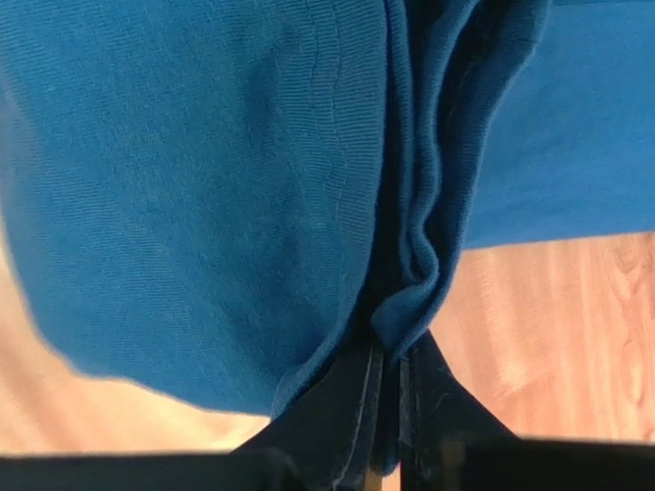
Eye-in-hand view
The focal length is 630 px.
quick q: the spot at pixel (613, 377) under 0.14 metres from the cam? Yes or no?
no
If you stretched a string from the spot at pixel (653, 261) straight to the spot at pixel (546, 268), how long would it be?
approximately 0.062 metres
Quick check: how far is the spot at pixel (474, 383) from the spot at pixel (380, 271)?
approximately 0.170 metres
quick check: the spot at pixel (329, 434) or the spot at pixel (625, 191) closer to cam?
the spot at pixel (329, 434)
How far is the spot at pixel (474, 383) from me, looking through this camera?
approximately 0.273 metres
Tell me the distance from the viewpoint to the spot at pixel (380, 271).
approximately 0.122 metres
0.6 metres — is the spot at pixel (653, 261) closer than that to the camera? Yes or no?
yes
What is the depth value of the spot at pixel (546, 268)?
approximately 0.262 metres
